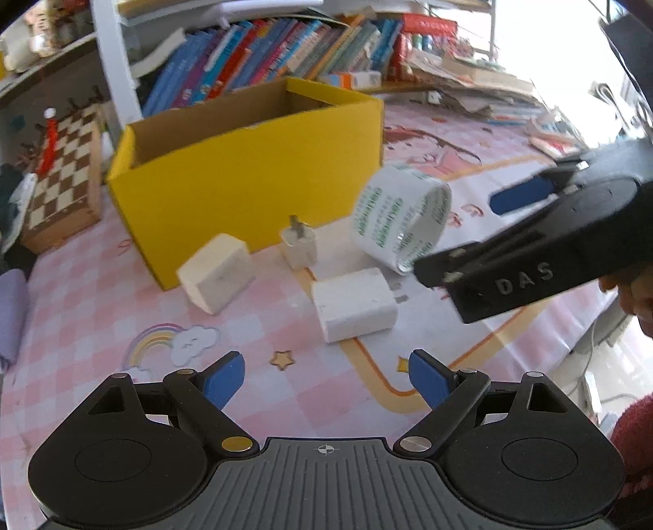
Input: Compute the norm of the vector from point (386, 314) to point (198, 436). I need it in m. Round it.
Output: around 0.15 m
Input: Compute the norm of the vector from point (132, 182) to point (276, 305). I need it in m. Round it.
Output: around 0.14 m
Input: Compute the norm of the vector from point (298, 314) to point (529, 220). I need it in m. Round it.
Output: around 0.17 m
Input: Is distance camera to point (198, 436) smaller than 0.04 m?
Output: no
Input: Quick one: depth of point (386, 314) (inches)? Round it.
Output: around 8 in
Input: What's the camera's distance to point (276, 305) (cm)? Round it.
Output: around 24 cm
